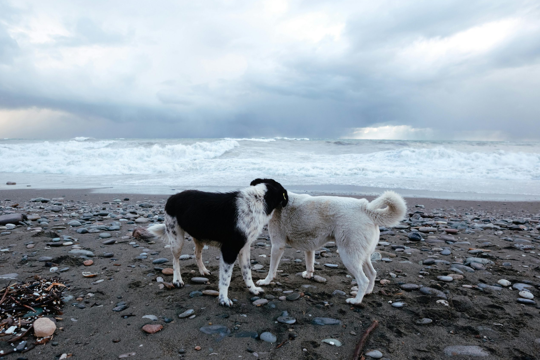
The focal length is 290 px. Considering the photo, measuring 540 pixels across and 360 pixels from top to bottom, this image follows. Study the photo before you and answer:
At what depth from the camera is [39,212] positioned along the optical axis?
831 cm

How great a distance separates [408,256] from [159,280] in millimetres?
4518

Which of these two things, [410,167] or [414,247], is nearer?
[414,247]

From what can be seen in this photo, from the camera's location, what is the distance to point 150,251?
18.6 ft

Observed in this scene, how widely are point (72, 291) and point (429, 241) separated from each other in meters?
6.73

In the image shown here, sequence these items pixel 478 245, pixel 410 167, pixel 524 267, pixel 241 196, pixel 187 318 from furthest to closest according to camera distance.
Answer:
pixel 410 167
pixel 478 245
pixel 524 267
pixel 241 196
pixel 187 318

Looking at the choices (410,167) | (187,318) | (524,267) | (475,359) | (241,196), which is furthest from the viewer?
(410,167)

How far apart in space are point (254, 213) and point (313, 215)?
2.93 ft

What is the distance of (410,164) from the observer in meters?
24.6

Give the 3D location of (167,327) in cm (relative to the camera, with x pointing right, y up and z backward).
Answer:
(-111, -161, -319)

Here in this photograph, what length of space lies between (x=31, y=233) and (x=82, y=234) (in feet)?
2.97

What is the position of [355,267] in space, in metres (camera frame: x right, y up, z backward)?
(1.12, -1.16, -3.85)

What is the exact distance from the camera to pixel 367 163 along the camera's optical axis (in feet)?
82.2

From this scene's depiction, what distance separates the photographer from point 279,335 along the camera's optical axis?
3132mm

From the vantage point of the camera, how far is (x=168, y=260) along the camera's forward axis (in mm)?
5233

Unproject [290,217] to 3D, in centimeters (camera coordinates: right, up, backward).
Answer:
(30, -56, -439)

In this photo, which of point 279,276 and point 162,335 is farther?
point 279,276

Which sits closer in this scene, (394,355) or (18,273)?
(394,355)

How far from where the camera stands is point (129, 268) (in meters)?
4.73

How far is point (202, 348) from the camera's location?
286 centimetres

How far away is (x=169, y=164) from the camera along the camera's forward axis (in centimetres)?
2312

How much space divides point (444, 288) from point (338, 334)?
209 centimetres

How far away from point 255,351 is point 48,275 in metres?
3.33
